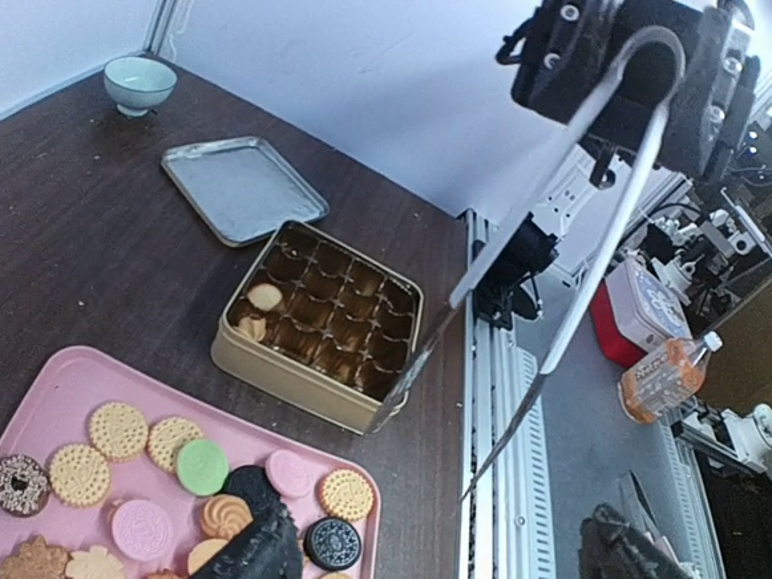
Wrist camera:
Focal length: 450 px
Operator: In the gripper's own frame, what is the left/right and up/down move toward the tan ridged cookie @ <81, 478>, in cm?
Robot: Move 25.2 centimetres left and 12.2 centimetres down.
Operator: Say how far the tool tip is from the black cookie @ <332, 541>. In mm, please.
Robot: Roughly 274 millimetres.
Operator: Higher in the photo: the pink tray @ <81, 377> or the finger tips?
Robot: In the photo, the pink tray @ <81, 377> appears higher than the finger tips.
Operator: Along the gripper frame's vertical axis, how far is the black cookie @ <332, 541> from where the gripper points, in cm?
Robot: The gripper should go 21.7 centimetres down.
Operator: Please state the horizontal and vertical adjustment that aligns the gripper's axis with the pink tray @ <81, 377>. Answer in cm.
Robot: Shift 28.9 centimetres left and 8.6 centimetres down.
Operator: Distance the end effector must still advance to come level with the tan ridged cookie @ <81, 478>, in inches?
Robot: Looks like 3.6 inches.
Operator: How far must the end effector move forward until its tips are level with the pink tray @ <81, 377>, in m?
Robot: I'd say 0.163 metres.
